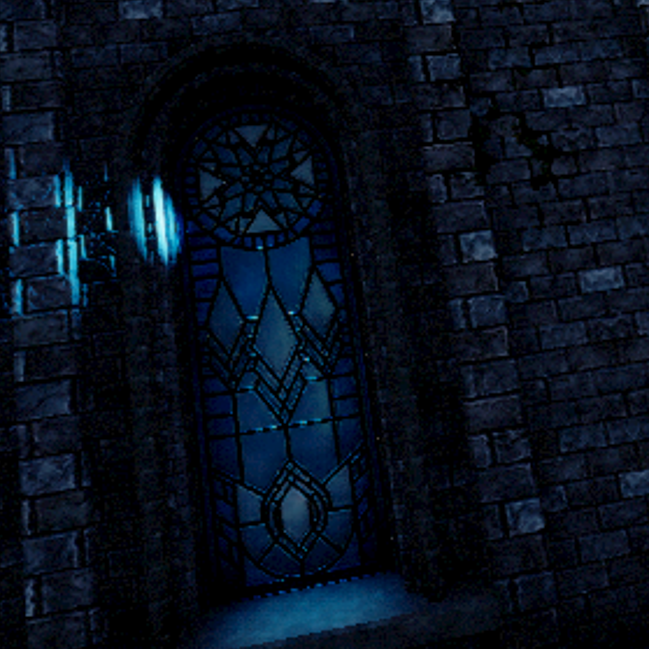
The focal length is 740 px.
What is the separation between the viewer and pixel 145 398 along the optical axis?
5.18 meters

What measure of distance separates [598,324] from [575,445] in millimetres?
908

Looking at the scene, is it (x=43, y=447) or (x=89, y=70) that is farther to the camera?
(x=89, y=70)

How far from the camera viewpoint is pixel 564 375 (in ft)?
17.6

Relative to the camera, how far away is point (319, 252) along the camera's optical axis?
5921 millimetres

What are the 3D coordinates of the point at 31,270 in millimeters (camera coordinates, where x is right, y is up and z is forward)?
(-1995, 401, 5471)

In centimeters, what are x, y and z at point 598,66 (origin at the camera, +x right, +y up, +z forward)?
(223, 210, 563)

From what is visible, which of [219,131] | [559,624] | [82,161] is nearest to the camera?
[559,624]

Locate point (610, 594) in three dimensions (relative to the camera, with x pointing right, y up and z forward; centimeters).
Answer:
(201, -187, 520)

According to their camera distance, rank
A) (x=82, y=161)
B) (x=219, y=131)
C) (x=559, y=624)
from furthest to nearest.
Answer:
1. (x=219, y=131)
2. (x=82, y=161)
3. (x=559, y=624)

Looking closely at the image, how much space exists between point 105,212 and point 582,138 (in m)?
3.65

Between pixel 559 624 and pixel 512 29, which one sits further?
pixel 512 29

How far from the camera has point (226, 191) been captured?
5987 mm

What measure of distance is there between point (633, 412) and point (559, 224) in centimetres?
151

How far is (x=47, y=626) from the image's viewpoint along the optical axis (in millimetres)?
5216

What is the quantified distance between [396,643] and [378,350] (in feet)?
6.12

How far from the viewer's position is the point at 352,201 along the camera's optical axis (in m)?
5.51

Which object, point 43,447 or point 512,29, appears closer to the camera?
point 43,447

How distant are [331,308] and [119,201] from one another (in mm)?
1724

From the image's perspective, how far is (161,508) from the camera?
5167mm

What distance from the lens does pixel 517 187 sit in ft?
18.2

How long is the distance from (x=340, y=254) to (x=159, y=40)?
214cm

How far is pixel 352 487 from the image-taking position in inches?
225
